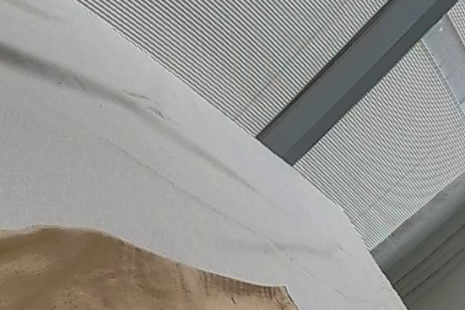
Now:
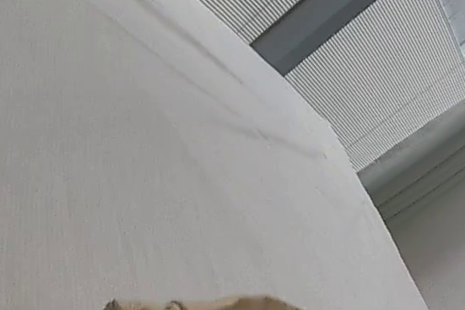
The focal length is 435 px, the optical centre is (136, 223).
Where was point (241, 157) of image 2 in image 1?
[259, 278]
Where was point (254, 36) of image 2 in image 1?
[261, 128]
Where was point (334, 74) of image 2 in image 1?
[342, 157]
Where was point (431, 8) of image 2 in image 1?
[431, 76]
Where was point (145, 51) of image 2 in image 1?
[158, 179]
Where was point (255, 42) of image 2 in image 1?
[262, 134]
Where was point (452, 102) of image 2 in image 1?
[461, 170]
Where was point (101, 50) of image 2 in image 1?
[116, 190]
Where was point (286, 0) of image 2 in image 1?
[289, 89]
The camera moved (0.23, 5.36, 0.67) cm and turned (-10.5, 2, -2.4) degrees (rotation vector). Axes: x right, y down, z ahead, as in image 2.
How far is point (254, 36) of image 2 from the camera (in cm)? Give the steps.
In image 1: (261, 128)
Lens distortion: too large to triangulate
Depth ≈ 136.0 cm
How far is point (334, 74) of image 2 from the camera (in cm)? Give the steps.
In image 1: (342, 157)
Lens distortion: too large to triangulate
Depth ≈ 139.9 cm
